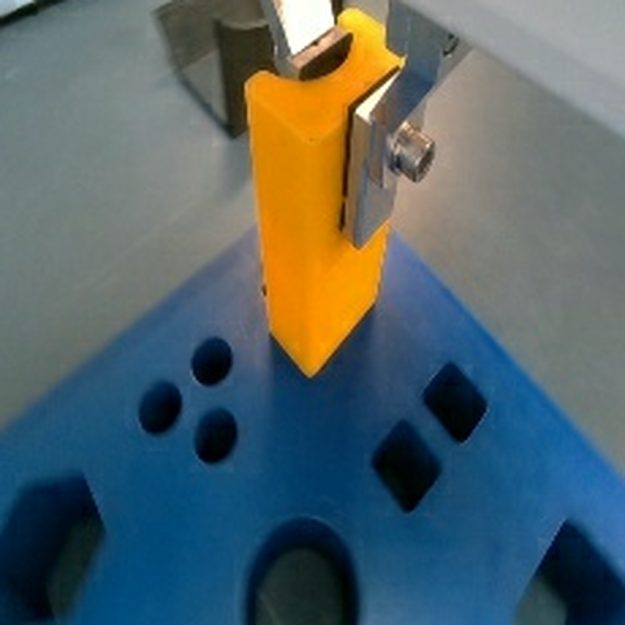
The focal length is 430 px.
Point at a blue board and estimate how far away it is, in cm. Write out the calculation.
Pixel: (422, 463)
Edge pixels: (6, 429), (574, 429)
Apparent size = 574 - 6 = 568 px
True size: about 24.1 cm
Depth = focal length * true size / apparent size = 430 * 24.1 / 568 = 18.2 cm
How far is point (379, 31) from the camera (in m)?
0.14
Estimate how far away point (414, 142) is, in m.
0.12
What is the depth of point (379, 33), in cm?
13.6
